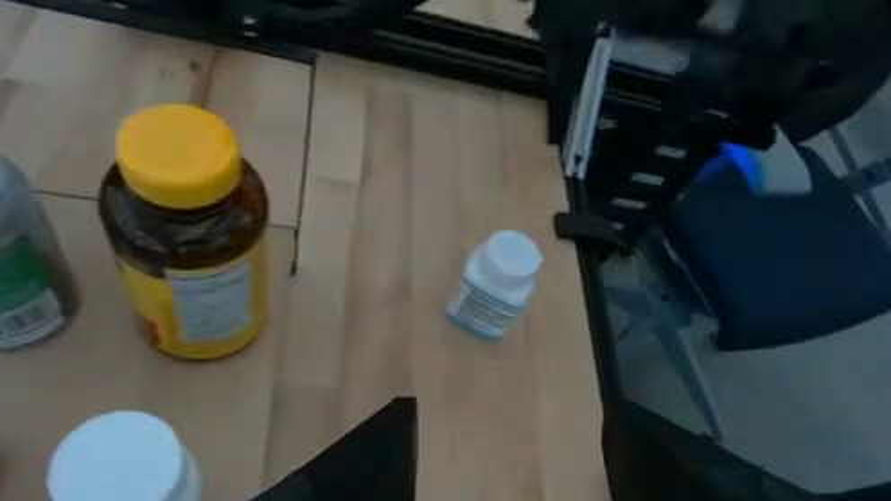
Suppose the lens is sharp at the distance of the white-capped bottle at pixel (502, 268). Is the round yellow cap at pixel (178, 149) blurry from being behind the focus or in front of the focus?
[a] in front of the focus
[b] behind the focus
a
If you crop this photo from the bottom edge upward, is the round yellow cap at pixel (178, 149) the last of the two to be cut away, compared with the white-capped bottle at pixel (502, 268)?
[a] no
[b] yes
b
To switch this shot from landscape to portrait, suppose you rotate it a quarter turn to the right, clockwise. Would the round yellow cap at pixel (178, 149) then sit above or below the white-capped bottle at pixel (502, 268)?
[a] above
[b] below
a
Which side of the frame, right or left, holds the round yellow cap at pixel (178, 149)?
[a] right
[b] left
b
